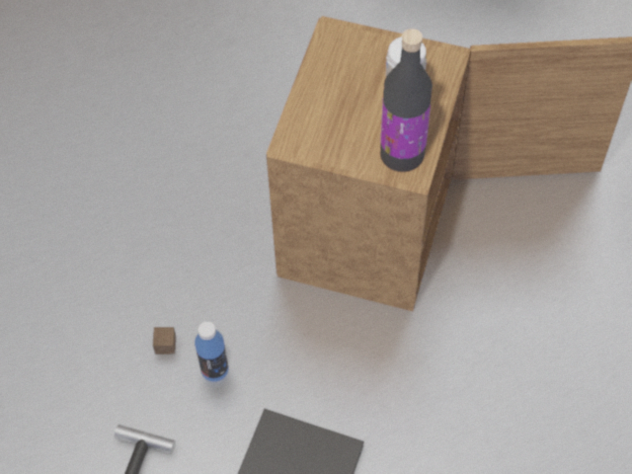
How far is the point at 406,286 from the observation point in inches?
89.24

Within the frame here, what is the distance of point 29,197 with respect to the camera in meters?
2.492

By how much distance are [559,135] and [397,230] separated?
1.570 ft

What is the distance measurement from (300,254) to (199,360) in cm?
27.8

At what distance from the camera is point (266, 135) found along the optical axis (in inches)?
100.99

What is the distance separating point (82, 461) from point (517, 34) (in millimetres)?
1338

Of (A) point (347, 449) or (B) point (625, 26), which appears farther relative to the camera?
(B) point (625, 26)

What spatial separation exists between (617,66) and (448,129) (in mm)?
333

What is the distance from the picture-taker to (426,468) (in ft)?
7.146

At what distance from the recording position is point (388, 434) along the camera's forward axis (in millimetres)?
2212

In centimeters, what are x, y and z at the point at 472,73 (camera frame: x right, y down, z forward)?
(28.7, -29.9, 219.6)

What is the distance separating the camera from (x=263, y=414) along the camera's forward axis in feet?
7.243

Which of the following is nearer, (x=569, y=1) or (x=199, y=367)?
(x=199, y=367)

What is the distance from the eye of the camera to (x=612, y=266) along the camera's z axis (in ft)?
7.839

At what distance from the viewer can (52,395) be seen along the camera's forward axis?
7.422ft

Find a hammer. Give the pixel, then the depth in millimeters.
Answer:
(142, 445), 2182 millimeters

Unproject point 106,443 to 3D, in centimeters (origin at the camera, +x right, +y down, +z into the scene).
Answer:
(-38.7, 38.2, 221.1)

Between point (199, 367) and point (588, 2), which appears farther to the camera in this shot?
point (588, 2)
